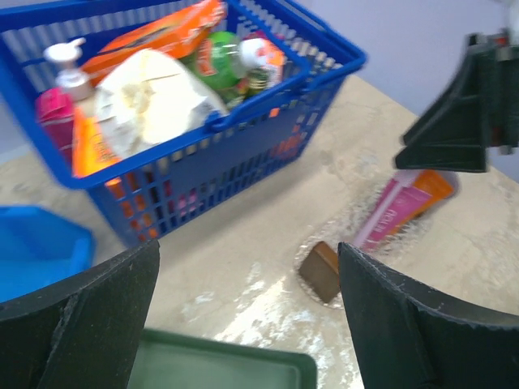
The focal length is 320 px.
### In 3D, how far are the fingertips from the blue plastic shopping basket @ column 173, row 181 in mm?
219

### How far ahead along the tool axis is the blue bin @ column 45, row 249 from the TCP in mm?
122

### In this wrist-cam shot, is the blue bin @ column 45, row 249 on the left or the right side of the fingers?
left

